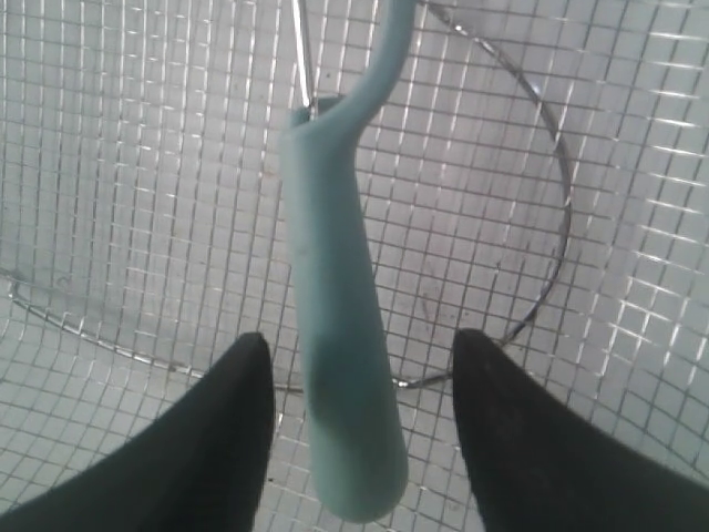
Seen from the camera, the spot at pixel (121, 514) lies at a depth of six centimetres.
Seen from the camera, the spot at pixel (576, 479) lies at a depth of seven centimetres.
Seen from the camera, the spot at pixel (481, 389) lies at a depth of nine centimetres.
